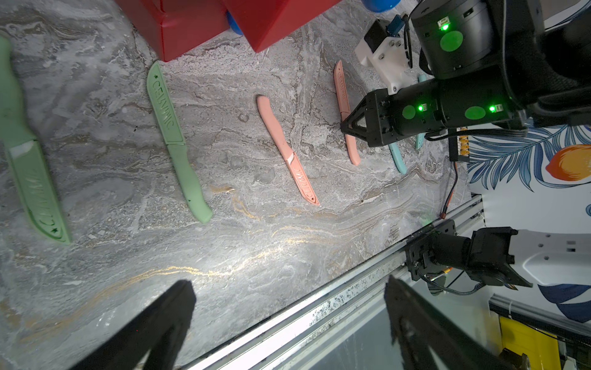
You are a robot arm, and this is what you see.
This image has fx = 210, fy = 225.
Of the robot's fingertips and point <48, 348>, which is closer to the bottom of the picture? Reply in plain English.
Point <48, 348> is closer to the bottom edge than the robot's fingertips.
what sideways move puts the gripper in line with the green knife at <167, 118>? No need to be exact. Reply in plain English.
Best guess: 13 centimetres to the left.
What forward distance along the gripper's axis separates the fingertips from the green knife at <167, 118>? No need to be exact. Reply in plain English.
Still 16 centimetres.
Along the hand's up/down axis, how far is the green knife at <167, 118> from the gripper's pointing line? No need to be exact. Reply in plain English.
Nudge it 4 centimetres up.
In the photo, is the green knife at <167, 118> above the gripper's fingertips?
Yes.
